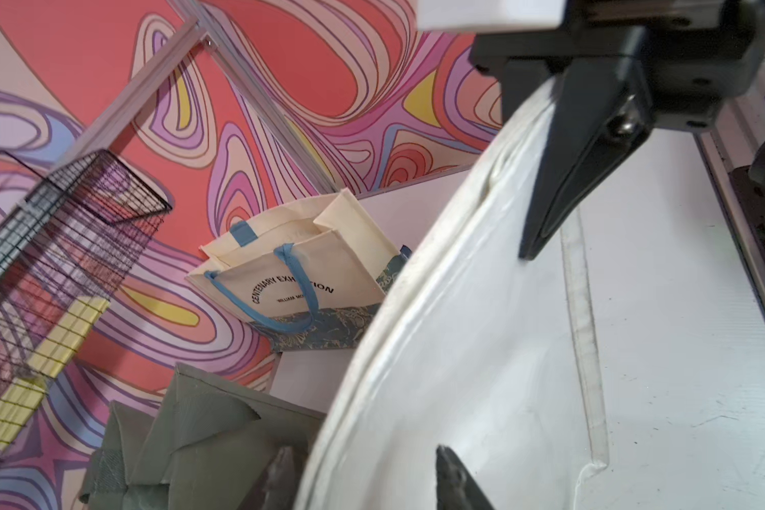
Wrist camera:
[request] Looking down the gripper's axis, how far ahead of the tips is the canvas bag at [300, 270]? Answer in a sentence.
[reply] The along-axis distance from the fingertips to the canvas bag at [300, 270] works out to 14.6 in.
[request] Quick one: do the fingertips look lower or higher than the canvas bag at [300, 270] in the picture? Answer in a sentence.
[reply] In the picture, the fingertips appear lower than the canvas bag at [300, 270].
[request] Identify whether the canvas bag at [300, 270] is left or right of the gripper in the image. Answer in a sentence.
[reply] The lateral correction needed for the canvas bag at [300, 270] is to the left.
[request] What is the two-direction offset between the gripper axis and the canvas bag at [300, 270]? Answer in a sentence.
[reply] The sideways and vertical offset from the gripper's axis to the canvas bag at [300, 270] is 3.4 in to the left and 4.9 in down.
